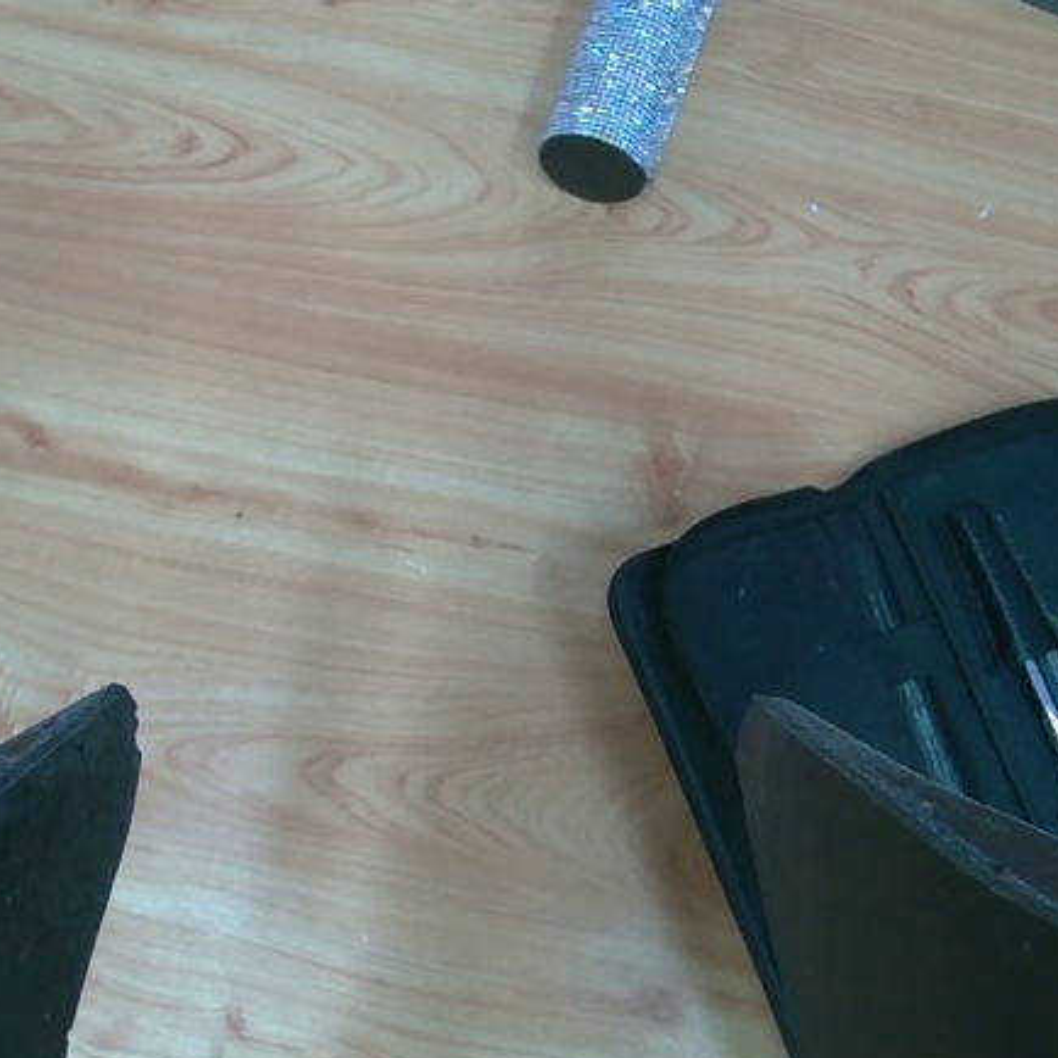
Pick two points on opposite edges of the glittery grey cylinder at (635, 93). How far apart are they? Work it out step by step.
Actual size ≈ 3.7 cm
Edges: (570, 69), (675, 108)
Size in pixels = √((675 − 570)² + (108 − 69)²) = 112 px
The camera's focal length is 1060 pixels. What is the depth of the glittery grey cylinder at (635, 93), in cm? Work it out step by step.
Distance from the camera = focal length × actual size ÷ size in pixels = 1060 × 3.7 ÷ 112 = 35.0 cm
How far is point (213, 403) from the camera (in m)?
0.35
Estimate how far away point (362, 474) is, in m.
0.35
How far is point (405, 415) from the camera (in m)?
0.35
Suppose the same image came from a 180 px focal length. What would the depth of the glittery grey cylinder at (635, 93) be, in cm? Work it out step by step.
Distance from the camera = focal length × actual size ÷ size in pixels = 180 × 3.7 ÷ 112 = 5.9 cm
